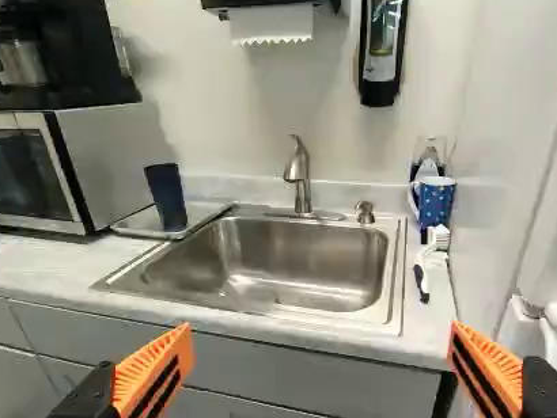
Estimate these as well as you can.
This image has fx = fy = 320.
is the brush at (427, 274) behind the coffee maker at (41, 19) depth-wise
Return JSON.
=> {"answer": false}
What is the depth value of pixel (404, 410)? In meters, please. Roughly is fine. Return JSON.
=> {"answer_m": 0.48}
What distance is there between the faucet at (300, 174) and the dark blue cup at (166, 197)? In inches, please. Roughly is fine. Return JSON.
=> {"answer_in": 14}
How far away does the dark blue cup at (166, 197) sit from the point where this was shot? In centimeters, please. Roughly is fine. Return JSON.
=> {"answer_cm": 92}
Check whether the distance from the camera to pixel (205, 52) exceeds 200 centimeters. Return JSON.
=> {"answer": false}
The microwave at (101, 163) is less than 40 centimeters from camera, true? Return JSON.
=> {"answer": false}
